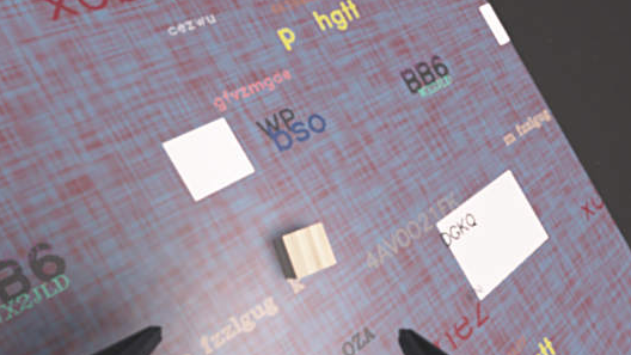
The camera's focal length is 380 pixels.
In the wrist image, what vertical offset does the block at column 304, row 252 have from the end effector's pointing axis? 0.8 centimeters up.
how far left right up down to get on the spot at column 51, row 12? 12.2 centimeters to the left, then 12.9 centimeters up.
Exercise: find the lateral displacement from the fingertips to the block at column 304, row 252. 0.6 centimeters to the right.
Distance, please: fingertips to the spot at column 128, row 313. 9.5 centimeters.
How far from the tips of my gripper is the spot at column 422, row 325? 13.9 centimeters.
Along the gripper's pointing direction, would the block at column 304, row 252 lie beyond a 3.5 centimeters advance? Yes.
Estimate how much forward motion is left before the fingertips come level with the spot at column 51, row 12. 8.8 centimeters.
